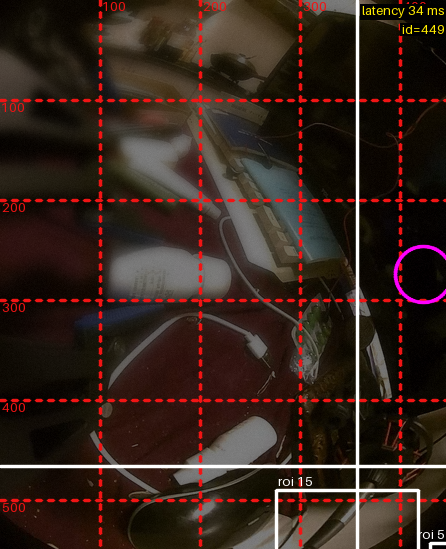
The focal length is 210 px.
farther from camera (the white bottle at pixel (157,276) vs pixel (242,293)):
Pixel (242,293).
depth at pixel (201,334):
14 cm.
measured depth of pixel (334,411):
11 cm.
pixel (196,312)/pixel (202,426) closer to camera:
Pixel (202,426).
